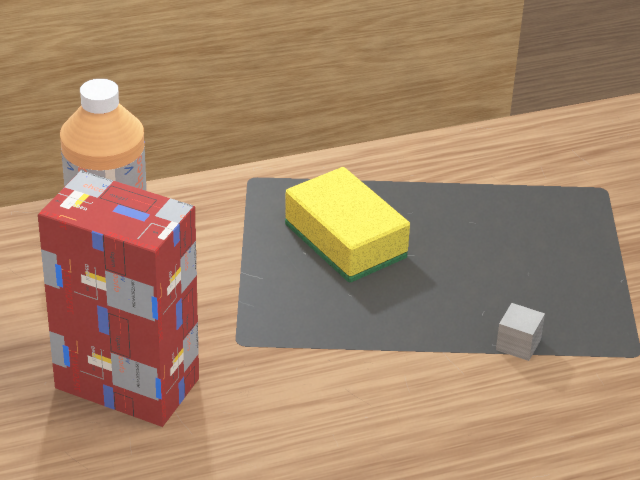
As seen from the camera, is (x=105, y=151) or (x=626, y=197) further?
(x=626, y=197)

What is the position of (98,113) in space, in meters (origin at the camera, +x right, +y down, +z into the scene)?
(-0.176, -0.100, 1.306)

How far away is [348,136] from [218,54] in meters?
0.21

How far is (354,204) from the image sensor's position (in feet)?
4.47

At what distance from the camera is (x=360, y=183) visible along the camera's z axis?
4.547 feet

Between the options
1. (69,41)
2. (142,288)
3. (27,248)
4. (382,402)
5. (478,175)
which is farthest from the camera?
(69,41)

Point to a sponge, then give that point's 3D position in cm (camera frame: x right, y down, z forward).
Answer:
(347, 224), at (2.2, -1.3, 134.2)

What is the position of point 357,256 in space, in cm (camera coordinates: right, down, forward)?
(3.0, 1.3, 132.9)

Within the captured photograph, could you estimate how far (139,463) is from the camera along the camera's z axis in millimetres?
1182

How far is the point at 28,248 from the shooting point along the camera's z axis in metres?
1.37

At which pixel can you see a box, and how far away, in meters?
(121,296), 1.145 meters

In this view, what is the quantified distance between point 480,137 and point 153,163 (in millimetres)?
445

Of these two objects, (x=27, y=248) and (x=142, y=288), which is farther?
(x=27, y=248)

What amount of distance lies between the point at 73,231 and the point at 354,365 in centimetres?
26.2

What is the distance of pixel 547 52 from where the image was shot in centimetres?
308.6

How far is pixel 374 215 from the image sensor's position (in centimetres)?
135.3

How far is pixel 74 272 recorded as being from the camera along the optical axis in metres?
1.15

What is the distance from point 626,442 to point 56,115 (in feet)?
2.53

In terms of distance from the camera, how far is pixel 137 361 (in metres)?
1.18
